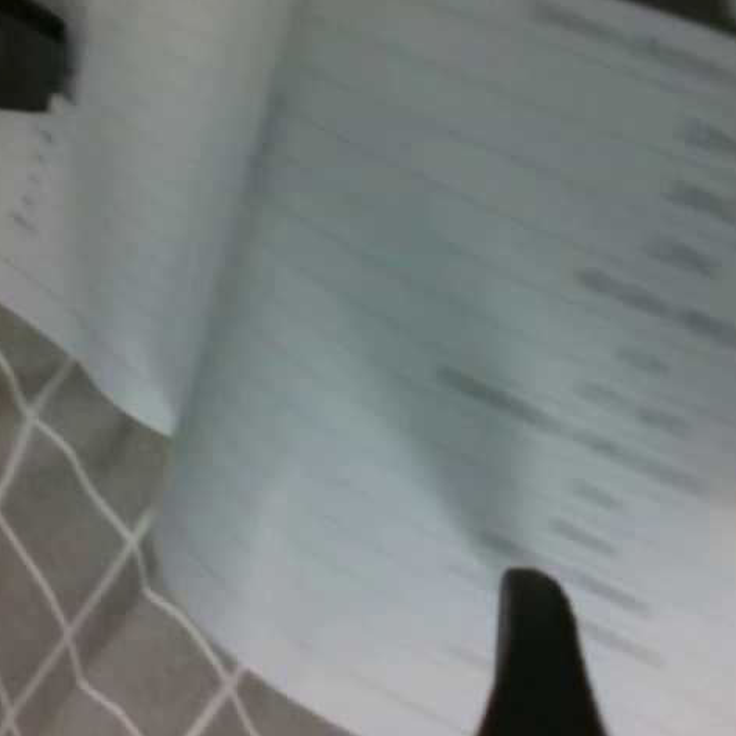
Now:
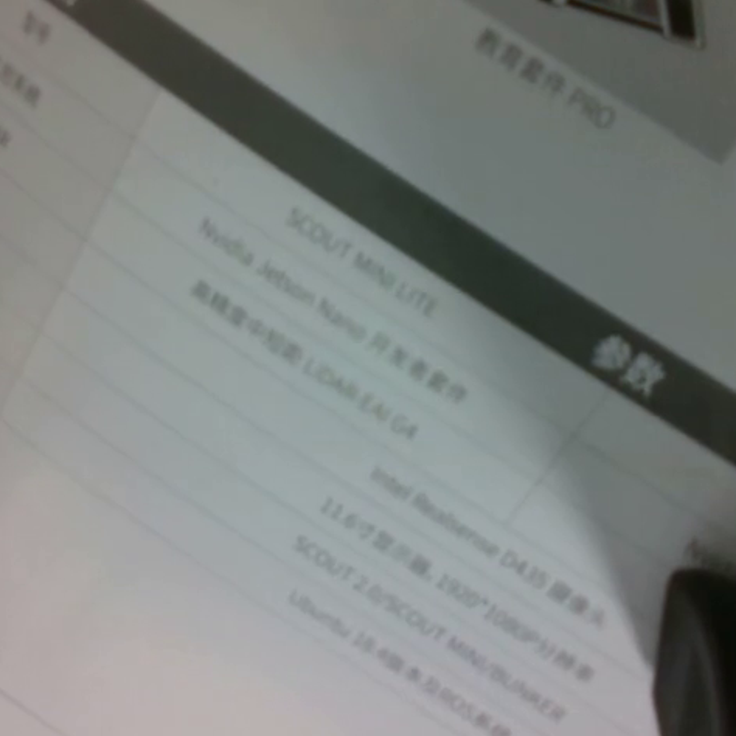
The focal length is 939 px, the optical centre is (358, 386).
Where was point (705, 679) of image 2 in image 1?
on the gripper
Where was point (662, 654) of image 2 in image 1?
on the gripper
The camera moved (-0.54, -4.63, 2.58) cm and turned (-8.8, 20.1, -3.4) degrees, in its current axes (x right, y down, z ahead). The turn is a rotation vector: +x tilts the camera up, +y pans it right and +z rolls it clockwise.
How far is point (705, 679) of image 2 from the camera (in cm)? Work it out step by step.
In image 1: it moves with the camera, so can't triangulate
Estimated depth ~ 9.3 cm
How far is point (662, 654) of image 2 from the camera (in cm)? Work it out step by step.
In image 1: it moves with the camera, so can't triangulate
Estimated depth ~ 11.7 cm
